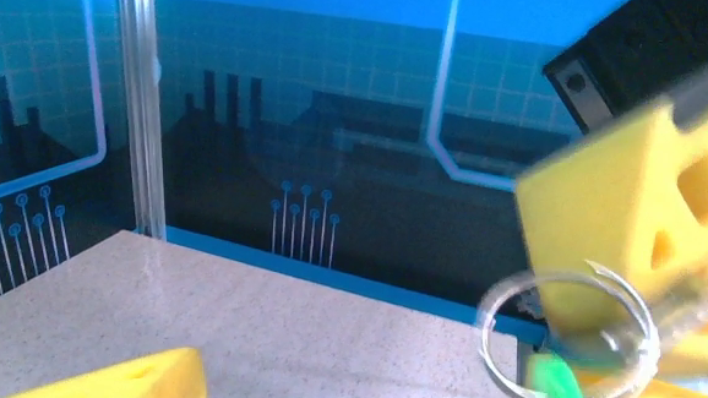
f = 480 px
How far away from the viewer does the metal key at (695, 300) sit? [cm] 7.0 centimeters
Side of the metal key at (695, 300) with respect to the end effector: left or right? Right
